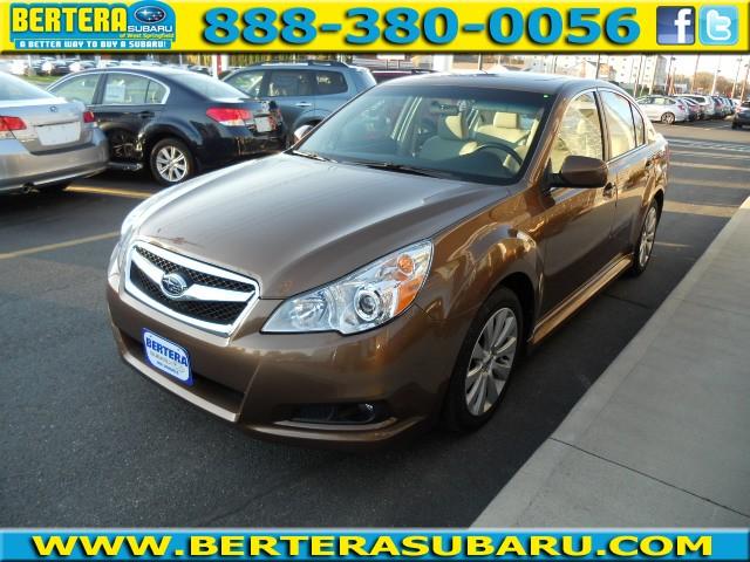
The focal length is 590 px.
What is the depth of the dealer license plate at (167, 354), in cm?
221.1
